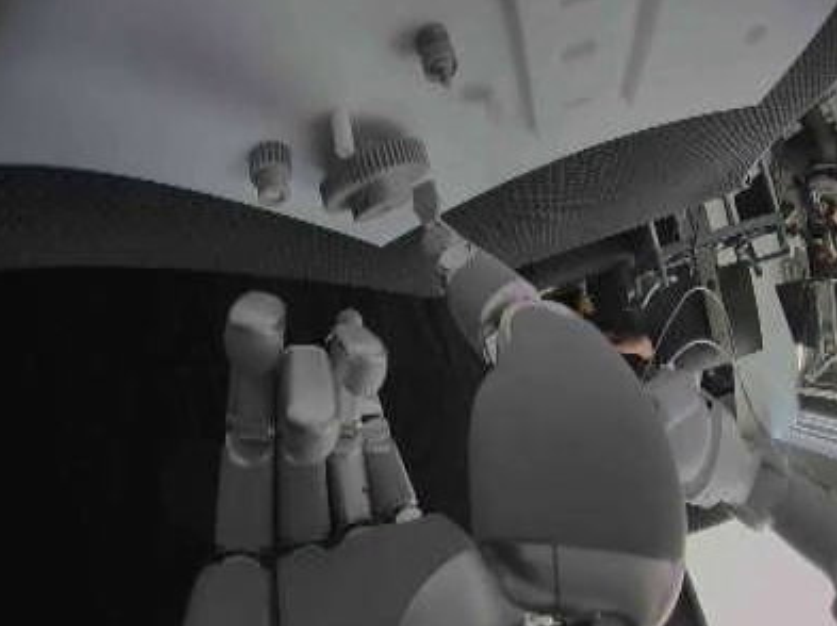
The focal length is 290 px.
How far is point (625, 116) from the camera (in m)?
0.143
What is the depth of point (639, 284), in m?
1.056
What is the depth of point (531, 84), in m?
0.110
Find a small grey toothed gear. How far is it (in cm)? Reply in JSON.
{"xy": [271, 160], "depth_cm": 11.1}
